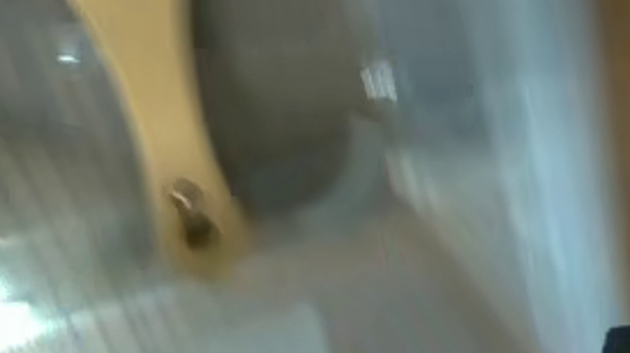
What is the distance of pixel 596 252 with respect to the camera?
0.243m

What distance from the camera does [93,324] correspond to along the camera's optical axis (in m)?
0.229

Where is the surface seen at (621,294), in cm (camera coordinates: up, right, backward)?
(-3.6, 9.4, -25.1)

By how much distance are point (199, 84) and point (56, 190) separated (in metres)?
0.052

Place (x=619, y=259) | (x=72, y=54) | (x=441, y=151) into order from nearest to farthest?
1. (x=72, y=54)
2. (x=441, y=151)
3. (x=619, y=259)

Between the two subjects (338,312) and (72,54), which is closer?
(72,54)

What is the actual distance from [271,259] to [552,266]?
87 millimetres

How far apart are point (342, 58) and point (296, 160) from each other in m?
0.032

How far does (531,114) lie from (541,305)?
0.215 feet

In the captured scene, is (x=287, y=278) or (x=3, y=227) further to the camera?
(x=287, y=278)

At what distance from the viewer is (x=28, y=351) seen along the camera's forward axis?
9.08 inches

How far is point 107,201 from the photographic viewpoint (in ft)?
0.695

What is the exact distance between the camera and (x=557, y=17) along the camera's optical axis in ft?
0.679

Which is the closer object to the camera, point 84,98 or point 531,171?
point 84,98

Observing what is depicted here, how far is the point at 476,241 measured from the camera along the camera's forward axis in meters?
0.235

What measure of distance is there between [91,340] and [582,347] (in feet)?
0.513

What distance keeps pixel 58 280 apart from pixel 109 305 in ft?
0.057

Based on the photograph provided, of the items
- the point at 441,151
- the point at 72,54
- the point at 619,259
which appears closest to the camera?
the point at 72,54

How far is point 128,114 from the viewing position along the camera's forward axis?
19.9 centimetres

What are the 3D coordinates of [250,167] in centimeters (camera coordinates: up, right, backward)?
(0.3, -1.9, -21.1)

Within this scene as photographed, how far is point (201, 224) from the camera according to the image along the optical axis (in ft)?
0.690

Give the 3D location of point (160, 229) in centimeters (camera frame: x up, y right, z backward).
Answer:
(-1.5, -4.4, -21.3)

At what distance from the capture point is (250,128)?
20.6 centimetres
